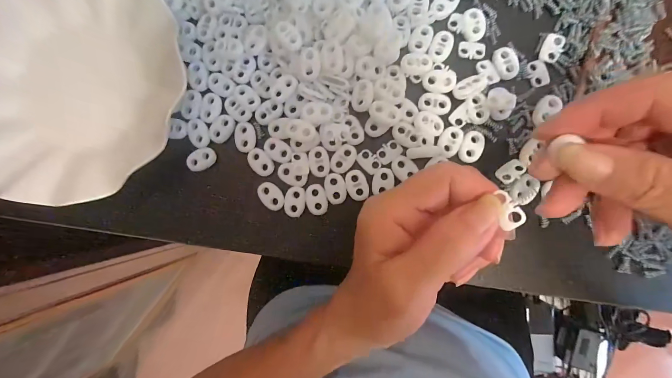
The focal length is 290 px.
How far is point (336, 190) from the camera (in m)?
0.20
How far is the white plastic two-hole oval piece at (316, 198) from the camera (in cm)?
20.8
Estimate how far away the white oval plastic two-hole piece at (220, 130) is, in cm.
21.7
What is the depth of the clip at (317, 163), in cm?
20.8
